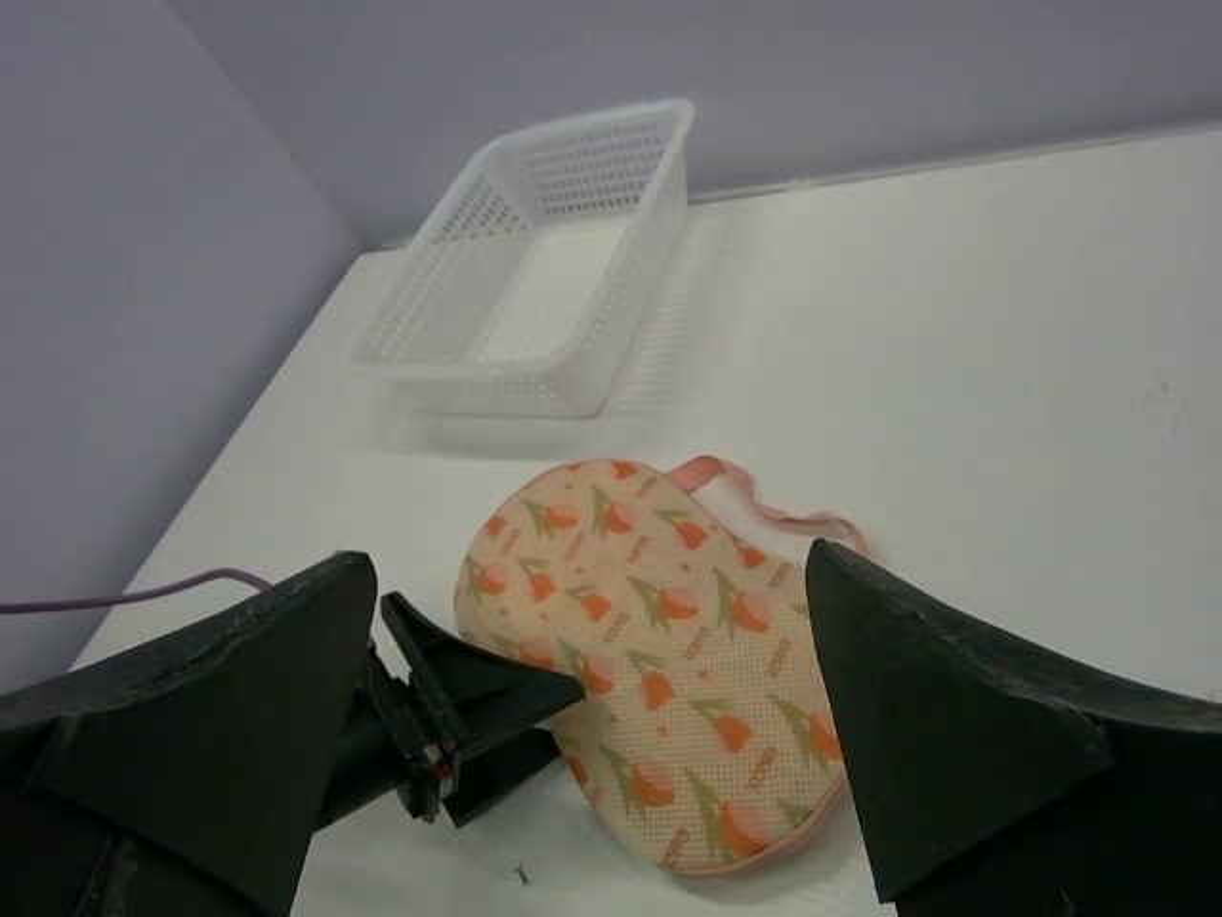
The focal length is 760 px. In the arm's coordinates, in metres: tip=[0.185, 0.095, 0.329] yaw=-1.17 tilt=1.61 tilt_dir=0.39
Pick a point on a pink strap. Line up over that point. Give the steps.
Pink strap: pixel (701, 469)
Spot straight below the gripper: (861, 900)
Error right in the picture ≈ -0.051 m
Error up in the picture ≈ 0.281 m
Picture right, in the arm's axes = (cos(yaw), sin(yaw)) = (cos(-1.17), sin(-1.17)) = (0.390, -0.921)
Picture up, in the arm's axes = (-sin(yaw), cos(yaw)) = (0.921, 0.390)
Move = error right * picture right + error up * picture up = -0.051 * (0.390, -0.921) + 0.281 * (0.921, 0.390) = (0.239, 0.157) m
Goal = tip + move = (0.185, 0.095) + (0.239, 0.157) = (0.424, 0.252) m
Length of the move = sqrt(0.239^2 + 0.157^2) = 0.286 m
Already lined up (within 0.02 m)? 0.286 >= 0.02, so no
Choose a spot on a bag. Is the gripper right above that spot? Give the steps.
Bag: pixel (697, 744)
Spot straight below the gripper: (861, 900)
Error right in the picture ≈ -0.062 m
Error up in the picture ≈ 0.070 m
Picture right, in the arm's axes = (cos(yaw), sin(yaw)) = (cos(-1.17), sin(-1.17)) = (0.390, -0.921)
Picture up, in the arm's axes = (-sin(yaw), cos(yaw)) = (0.921, 0.390)
Move = error right * picture right + error up * picture up = -0.062 * (0.390, -0.921) + 0.070 * (0.921, 0.390) = (0.040, 0.084) m
Goal = tip + move = (0.185, 0.095) + (0.040, 0.084) = (0.225, 0.179) m
Length of the move = sqrt(0.040^2 + 0.084^2) = 0.093 m
Lined up (within 0.02 m)? 0.093 >= 0.02, so no
